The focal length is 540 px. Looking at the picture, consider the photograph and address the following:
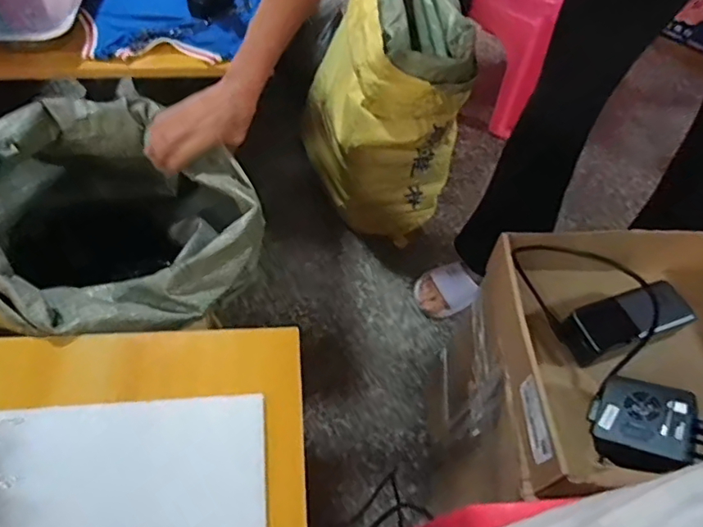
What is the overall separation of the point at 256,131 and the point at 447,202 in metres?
0.540

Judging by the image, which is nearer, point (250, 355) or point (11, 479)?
point (11, 479)

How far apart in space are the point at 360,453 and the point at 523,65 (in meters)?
0.996

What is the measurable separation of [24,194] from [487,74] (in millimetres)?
1526

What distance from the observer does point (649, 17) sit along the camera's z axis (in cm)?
73.0

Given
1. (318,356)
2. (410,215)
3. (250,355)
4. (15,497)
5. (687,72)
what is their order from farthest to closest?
(687,72), (410,215), (318,356), (250,355), (15,497)

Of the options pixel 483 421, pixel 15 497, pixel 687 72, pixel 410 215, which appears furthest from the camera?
pixel 687 72

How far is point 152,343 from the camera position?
517mm

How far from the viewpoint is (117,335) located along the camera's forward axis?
52.4 centimetres

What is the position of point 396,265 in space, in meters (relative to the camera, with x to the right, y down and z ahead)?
(0.105, -0.001, 1.325)

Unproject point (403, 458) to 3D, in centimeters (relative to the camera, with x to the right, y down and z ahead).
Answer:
(9.1, 35.8, 104.2)

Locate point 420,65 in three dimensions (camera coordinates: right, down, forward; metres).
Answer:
(0.118, -0.349, 0.926)

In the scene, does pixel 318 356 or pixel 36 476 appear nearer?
pixel 36 476

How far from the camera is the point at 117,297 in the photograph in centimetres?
58.9

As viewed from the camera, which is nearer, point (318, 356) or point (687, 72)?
point (318, 356)

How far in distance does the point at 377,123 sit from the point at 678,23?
128.1cm

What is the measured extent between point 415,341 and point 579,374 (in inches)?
20.37

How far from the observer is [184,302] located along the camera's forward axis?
0.577 metres

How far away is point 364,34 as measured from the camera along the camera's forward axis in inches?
41.23

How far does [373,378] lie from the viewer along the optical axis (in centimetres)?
113.2

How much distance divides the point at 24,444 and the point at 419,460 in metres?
0.745

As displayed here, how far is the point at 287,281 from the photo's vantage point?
1.241 meters

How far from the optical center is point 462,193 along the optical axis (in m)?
1.396
